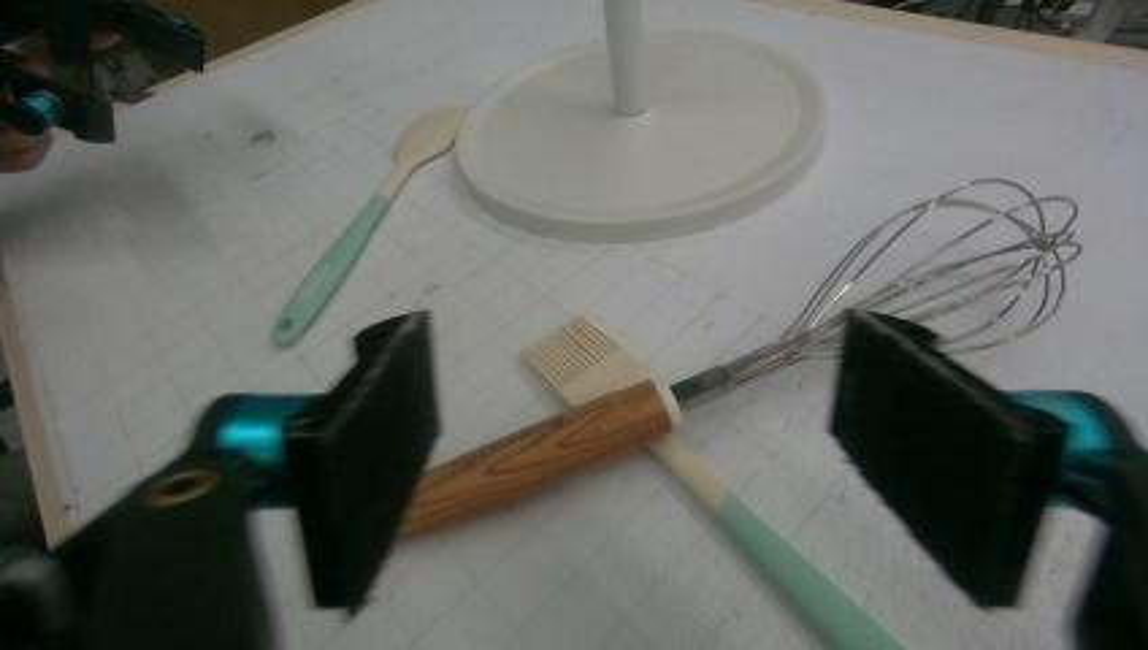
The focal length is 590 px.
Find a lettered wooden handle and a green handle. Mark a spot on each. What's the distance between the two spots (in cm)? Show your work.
Lettered wooden handle: at (521, 464), depth ≈ 18.2 cm
Green handle: at (323, 277), depth ≈ 28.1 cm
Gap in the image plane ≈ 12.3 cm
Depth gap = 28.1 - 18.2 = 9.9 cm
Straight-line distance = √(gap in the image plane² + depth gap²) = √(12.3² + 9.9²) = 15.8 cm
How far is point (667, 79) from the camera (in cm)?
35.5
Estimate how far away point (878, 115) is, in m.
0.315
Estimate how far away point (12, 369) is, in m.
0.285
